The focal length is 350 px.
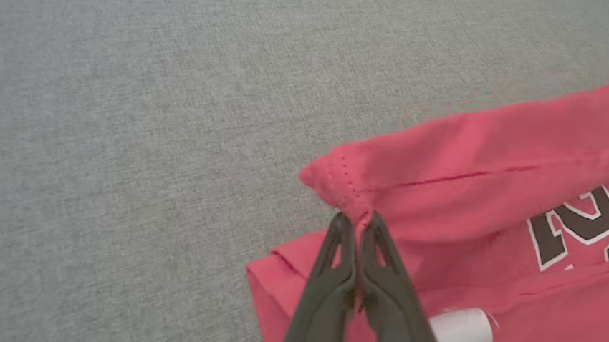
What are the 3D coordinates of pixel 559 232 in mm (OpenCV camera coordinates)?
(147, 35, 180)

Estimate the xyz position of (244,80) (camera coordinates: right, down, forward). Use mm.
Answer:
(-31, -49, 200)

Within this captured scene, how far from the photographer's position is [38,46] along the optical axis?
195 mm

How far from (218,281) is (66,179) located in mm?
79

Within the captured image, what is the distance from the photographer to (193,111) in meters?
0.187

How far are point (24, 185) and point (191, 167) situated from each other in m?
0.067

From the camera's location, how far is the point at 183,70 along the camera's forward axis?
0.198 metres

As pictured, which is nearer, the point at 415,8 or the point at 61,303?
the point at 61,303

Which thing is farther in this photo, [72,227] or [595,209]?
[595,209]

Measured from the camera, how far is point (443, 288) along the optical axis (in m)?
0.161

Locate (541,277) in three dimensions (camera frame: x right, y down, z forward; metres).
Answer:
(0.127, 0.058, 0.169)

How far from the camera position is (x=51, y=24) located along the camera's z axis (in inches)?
7.98

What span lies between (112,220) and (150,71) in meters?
0.081

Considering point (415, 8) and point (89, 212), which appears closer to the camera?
point (89, 212)

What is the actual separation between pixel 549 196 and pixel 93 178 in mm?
221

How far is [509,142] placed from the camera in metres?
0.169

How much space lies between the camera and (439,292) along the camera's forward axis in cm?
16.0

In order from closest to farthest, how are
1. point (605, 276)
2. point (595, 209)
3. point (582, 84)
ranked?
1. point (605, 276)
2. point (595, 209)
3. point (582, 84)

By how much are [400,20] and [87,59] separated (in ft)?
0.616

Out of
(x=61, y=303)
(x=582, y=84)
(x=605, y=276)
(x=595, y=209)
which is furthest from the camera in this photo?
(x=582, y=84)

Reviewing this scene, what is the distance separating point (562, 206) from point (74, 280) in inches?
9.76

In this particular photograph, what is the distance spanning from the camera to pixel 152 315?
0.475 ft

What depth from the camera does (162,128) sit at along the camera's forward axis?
18.1cm
